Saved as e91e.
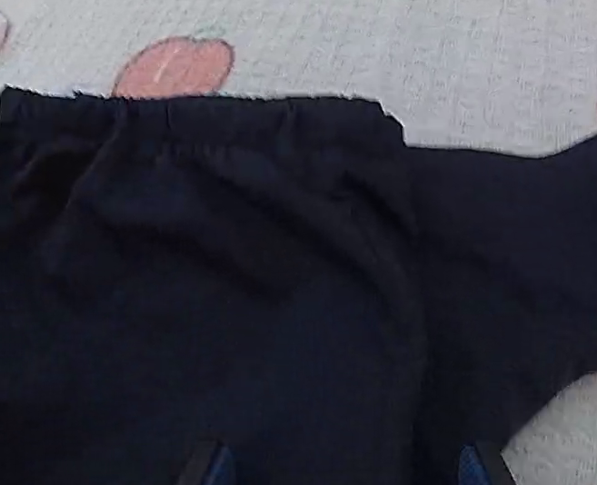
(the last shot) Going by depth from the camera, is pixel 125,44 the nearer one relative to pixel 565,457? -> No
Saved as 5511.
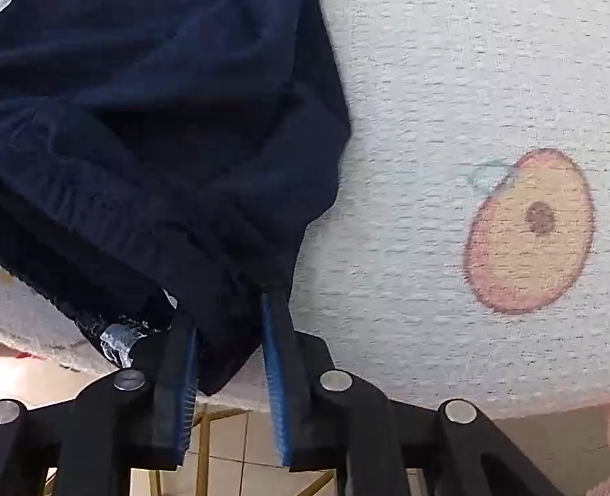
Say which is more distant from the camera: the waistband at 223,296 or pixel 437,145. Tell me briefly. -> Farther: pixel 437,145
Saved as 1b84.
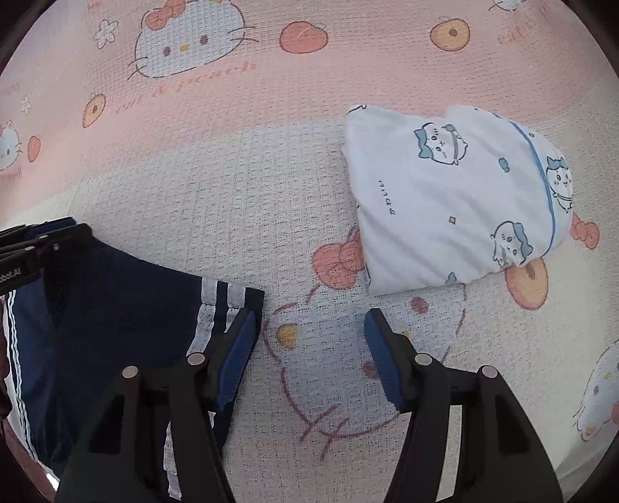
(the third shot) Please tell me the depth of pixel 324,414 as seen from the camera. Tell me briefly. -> Maybe 4.4 inches.
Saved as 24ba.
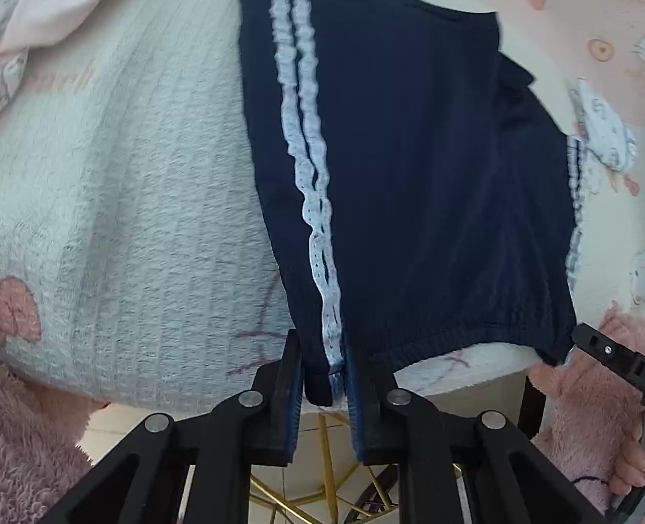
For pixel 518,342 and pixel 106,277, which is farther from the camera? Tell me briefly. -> Looks like pixel 518,342.
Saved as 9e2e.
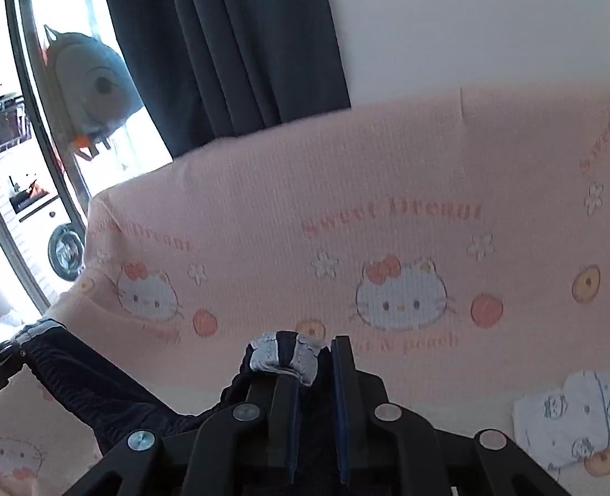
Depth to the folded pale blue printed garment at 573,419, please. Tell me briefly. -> Estimated at 12.5 inches.
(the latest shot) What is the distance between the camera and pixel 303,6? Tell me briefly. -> Pixel 303,6 sits about 19.4 inches away.
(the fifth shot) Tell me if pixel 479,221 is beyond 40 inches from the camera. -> No
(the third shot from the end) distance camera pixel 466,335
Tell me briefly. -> I'd estimate 4.7 inches.
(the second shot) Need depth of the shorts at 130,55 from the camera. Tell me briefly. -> It's 5.0 inches away.
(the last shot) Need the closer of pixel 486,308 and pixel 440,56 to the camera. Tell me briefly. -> Pixel 440,56 is nearer the lens.
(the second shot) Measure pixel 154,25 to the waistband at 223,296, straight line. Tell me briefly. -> That's roughly 4.2 inches.
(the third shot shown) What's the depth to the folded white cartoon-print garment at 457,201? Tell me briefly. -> Depth: 4.9 inches.
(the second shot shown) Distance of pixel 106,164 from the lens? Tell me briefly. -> I'd estimate 4.2 inches.
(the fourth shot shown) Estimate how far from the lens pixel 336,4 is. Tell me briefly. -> Around 5.2 inches.
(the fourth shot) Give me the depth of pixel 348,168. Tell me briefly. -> Maybe 5.1 inches.
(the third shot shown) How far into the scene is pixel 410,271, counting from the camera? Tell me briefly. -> It's 4.9 inches away.
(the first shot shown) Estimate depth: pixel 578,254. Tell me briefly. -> Around 5.5 inches.
